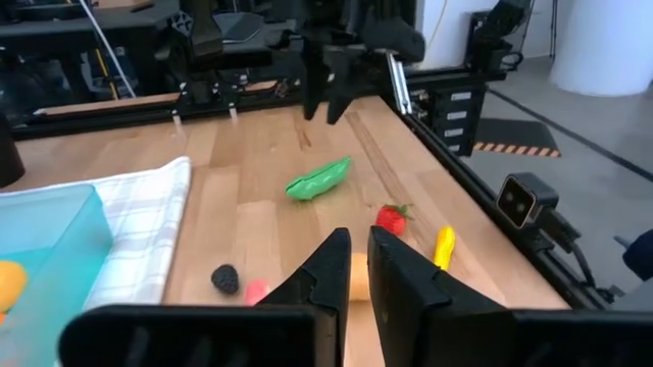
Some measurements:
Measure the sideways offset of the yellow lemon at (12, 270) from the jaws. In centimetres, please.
Probably 28.5cm left.
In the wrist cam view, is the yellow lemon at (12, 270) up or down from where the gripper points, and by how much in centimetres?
11.0cm down.
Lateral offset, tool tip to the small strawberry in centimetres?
5.4cm right, roughly.
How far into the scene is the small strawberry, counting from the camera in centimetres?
I'd estimate 33.9cm.
